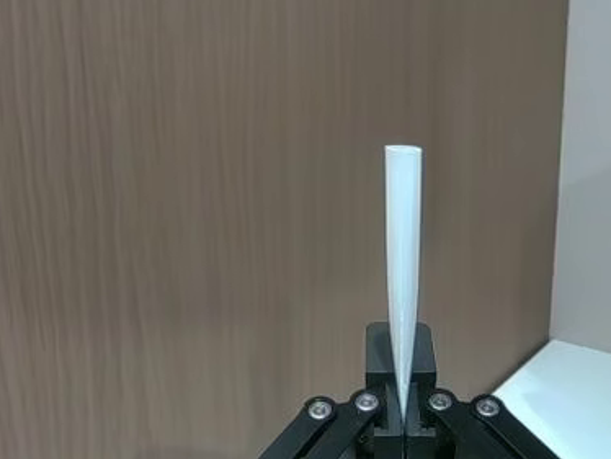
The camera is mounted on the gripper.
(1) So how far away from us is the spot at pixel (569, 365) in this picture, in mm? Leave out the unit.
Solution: 724
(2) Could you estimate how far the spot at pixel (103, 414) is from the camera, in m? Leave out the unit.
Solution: 0.311
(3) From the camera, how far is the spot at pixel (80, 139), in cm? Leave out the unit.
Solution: 28.2
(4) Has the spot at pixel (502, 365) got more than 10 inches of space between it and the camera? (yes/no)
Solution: Yes
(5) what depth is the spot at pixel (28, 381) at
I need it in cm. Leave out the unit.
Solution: 28.2
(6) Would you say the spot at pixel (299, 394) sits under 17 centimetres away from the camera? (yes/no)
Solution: No
